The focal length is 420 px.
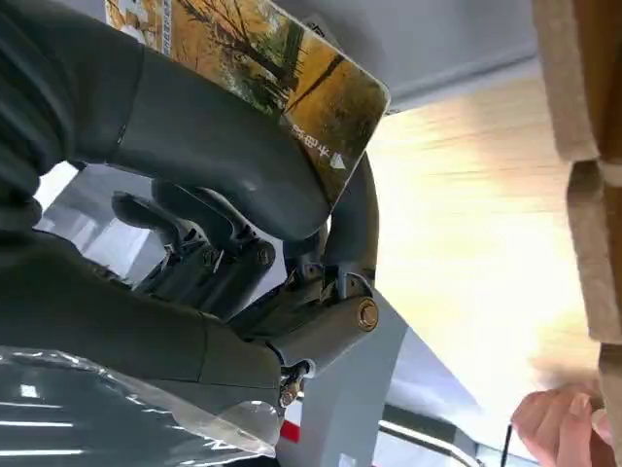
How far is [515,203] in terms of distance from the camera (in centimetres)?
17.1

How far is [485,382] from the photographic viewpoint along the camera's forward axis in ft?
1.24

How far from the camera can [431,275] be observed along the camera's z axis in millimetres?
249

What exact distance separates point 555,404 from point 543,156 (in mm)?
229

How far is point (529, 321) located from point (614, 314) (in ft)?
0.73

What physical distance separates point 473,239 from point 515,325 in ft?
0.31

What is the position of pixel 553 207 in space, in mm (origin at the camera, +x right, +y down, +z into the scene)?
(97, -10, 164)

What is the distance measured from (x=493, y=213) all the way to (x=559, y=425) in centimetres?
19.0

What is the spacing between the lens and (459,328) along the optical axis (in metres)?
0.30

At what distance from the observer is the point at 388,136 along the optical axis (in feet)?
0.55

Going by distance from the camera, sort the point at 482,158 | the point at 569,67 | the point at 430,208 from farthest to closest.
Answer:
the point at 430,208, the point at 482,158, the point at 569,67

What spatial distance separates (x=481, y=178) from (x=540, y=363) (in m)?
0.20

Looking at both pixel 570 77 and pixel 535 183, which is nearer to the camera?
pixel 570 77

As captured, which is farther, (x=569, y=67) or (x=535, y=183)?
(x=535, y=183)

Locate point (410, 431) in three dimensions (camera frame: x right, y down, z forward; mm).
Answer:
(1056, 2095, 4379)

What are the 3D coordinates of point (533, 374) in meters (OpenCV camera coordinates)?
(0.171, 0.108, 0.315)

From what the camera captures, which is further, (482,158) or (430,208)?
(430,208)

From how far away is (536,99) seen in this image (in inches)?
5.07

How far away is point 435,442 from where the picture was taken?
4.28 m

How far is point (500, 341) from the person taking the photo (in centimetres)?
28.8

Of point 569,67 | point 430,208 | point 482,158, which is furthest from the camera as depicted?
point 430,208

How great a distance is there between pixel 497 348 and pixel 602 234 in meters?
0.29

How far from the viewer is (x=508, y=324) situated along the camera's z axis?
0.860 feet
